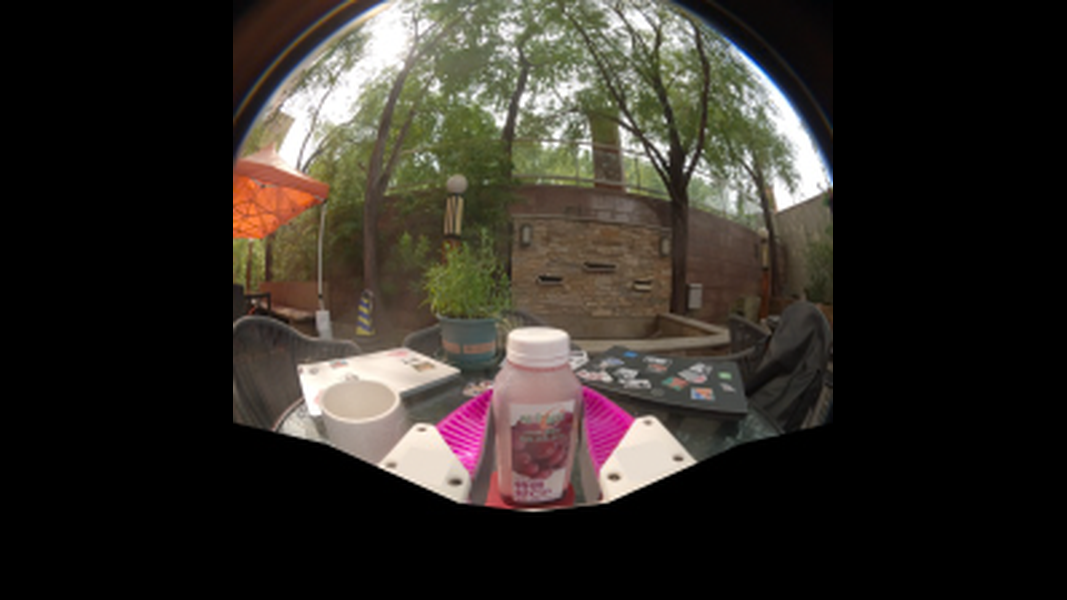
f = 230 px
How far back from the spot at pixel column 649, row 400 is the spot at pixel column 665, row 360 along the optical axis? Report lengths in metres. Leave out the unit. 0.172
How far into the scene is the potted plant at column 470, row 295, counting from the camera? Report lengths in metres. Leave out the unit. 0.474
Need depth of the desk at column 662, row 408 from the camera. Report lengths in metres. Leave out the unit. 0.284
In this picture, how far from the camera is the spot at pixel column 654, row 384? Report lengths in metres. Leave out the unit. 0.350
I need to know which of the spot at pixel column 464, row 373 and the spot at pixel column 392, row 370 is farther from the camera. spot at pixel column 464, row 373
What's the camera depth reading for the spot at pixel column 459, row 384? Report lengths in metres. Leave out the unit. 0.389
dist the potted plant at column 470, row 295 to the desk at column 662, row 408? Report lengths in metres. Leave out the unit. 0.415
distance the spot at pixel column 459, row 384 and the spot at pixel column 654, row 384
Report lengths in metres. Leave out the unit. 0.348
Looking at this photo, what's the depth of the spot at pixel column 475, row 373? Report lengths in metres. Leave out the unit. 0.442
